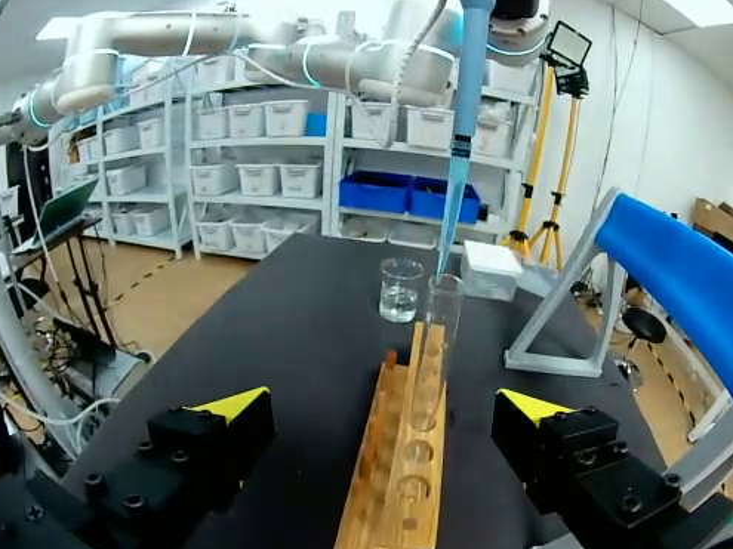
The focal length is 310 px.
[request] Tell me: the rack at <400, 455> or pixel <561, 125>, which is nearer the camera?
[reply] the rack at <400, 455>
[request] How far into the scene is the test tube at <442, 311>, counting from the camera?
[reply] 17 cm
[request] Along the viewing direction, how far away is pixel <513, 335>?
[reply] 46 cm
[request] Guess how far pixel <277, 116> is from the lens.
[reply] 171 cm
